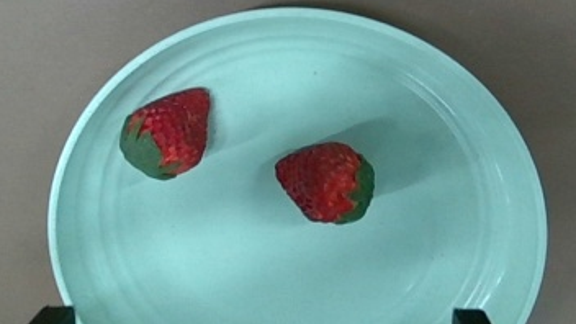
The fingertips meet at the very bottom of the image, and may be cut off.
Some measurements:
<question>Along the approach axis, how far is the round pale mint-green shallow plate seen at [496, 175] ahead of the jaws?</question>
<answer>90 mm</answer>
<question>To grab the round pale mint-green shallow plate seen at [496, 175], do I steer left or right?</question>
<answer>right</answer>
